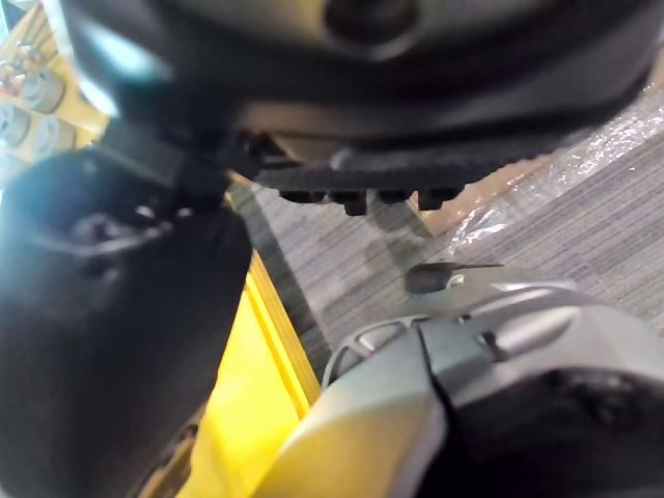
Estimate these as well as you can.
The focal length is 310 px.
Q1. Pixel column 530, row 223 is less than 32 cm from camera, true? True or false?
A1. false

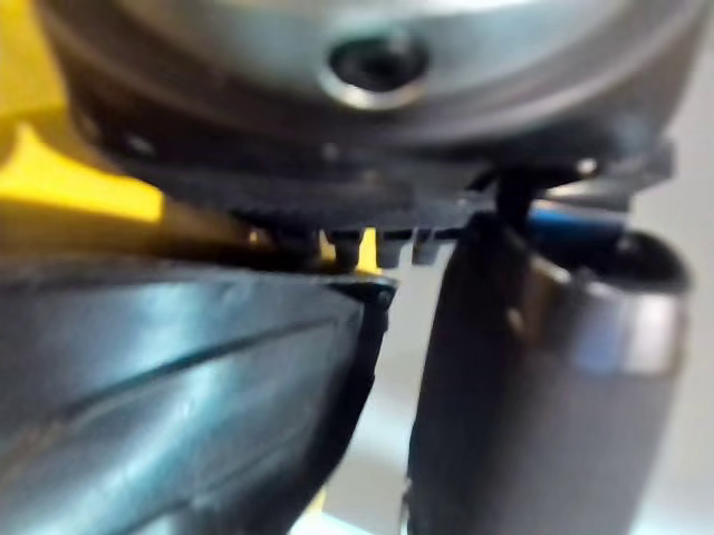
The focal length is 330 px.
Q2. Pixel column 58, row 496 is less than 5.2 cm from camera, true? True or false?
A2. false

